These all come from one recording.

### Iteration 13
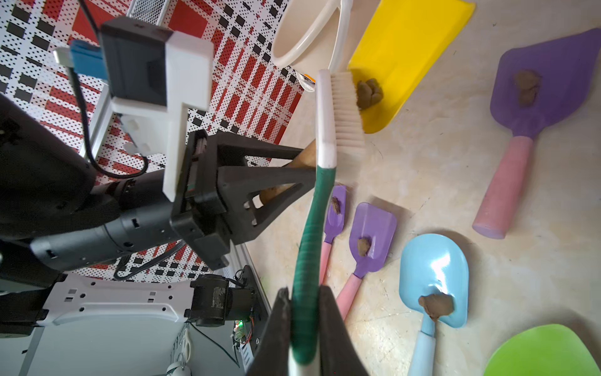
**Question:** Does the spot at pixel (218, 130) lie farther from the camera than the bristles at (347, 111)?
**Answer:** Yep.

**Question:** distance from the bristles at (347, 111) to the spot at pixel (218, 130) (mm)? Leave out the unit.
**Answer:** 587

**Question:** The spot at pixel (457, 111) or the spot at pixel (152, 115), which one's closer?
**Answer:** spot at pixel (152, 115)


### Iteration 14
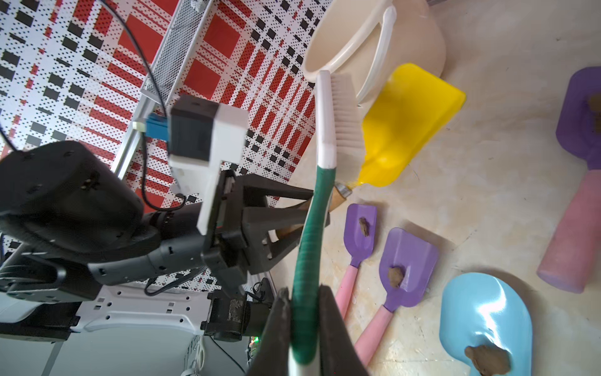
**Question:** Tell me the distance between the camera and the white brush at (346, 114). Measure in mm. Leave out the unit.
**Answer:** 137

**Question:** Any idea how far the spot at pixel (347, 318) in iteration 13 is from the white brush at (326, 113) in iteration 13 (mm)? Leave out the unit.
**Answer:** 298

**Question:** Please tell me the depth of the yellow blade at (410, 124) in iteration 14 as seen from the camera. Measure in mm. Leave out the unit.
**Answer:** 161

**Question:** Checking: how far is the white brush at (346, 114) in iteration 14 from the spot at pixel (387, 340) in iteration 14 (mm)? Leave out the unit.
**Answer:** 291

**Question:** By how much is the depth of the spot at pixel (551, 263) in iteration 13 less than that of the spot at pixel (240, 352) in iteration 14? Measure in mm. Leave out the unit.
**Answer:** 351

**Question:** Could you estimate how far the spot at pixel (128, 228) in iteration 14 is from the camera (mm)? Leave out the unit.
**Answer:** 161

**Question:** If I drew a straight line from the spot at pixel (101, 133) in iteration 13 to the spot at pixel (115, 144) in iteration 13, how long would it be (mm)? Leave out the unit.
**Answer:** 45

